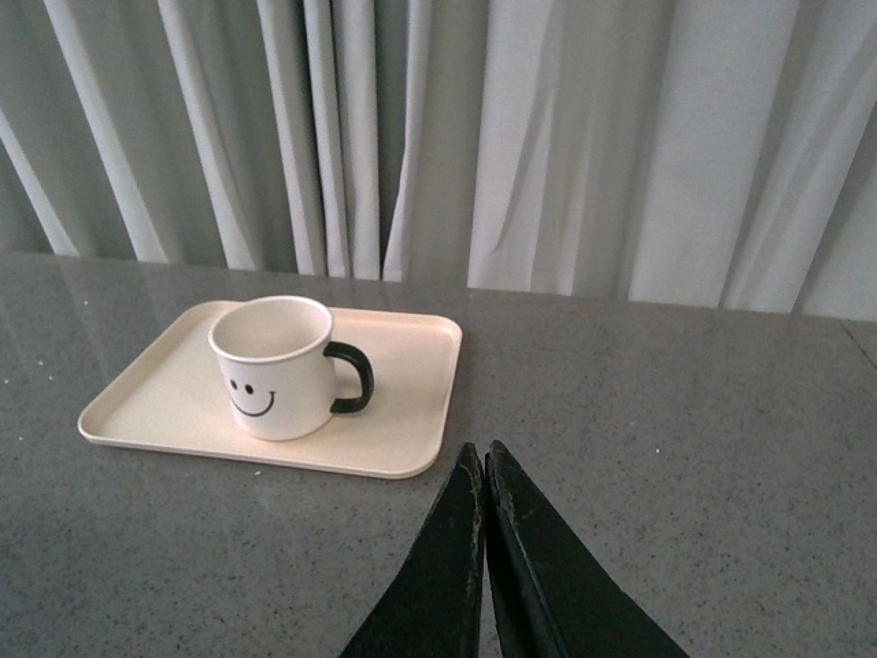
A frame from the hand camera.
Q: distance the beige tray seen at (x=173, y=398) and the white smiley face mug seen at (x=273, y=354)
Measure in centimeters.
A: ~10.4 centimeters
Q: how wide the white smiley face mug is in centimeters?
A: ~8.9 centimeters
